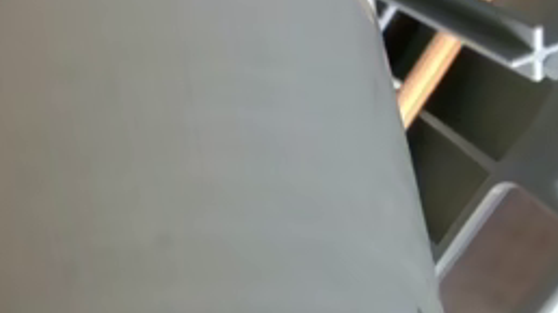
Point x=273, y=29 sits 8.6 cm from the camera.
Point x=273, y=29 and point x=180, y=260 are 3.2 cm apart.
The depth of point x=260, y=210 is 7.4 cm.
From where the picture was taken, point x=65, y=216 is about 7.2 cm away.
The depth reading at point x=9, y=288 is 7.0 cm.
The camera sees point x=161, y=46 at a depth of 8.0 cm.
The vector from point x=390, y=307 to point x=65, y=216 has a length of 3.6 cm.
